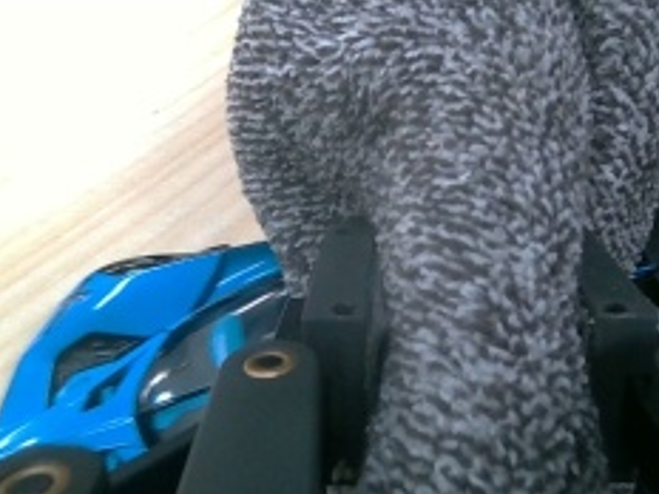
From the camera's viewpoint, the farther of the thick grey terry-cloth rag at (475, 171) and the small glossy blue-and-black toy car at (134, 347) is the small glossy blue-and-black toy car.
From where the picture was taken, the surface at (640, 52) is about 0.08 metres away.
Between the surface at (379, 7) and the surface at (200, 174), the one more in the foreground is the surface at (379, 7).
